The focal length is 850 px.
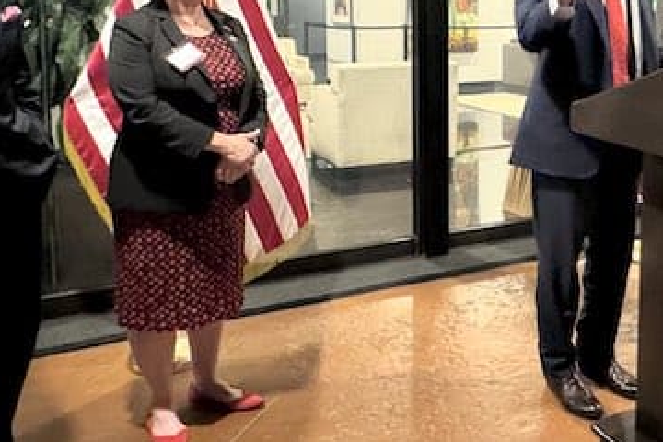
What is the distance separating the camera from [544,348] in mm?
2571

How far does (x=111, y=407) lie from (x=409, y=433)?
93 centimetres

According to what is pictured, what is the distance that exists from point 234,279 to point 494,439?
2.81ft

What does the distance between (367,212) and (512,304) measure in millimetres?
1186

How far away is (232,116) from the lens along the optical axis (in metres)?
2.32

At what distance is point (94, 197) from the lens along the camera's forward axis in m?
2.79

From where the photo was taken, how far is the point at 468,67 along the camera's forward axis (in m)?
4.55

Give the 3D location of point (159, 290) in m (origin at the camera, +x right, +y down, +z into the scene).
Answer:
(-0.45, 0.18, 2.31)

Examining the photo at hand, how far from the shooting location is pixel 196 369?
2.62 metres

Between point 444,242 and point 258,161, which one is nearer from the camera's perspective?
point 258,161

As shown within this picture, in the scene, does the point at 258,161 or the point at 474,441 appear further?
the point at 258,161

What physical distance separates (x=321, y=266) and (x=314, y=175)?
102cm

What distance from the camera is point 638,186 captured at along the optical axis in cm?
265

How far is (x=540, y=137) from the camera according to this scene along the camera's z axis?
2379mm

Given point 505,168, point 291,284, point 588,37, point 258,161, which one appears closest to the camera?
point 588,37

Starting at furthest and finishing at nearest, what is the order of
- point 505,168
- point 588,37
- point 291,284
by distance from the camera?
point 505,168, point 291,284, point 588,37

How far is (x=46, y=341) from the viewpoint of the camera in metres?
3.24

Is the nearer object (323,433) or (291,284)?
(323,433)

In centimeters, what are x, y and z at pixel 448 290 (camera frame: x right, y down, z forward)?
(51, 30, 370)

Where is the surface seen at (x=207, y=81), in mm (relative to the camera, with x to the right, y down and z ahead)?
(-321, -366, 2238)

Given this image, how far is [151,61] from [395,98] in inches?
94.9

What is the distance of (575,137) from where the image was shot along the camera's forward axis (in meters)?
2.33

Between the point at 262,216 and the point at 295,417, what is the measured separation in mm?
716
